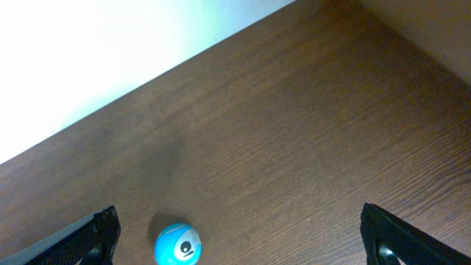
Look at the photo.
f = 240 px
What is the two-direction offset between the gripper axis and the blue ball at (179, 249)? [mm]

left 65 mm, down 172 mm

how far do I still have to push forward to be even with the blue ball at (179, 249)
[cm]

12.5 cm

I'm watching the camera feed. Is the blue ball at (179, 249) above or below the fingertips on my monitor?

below

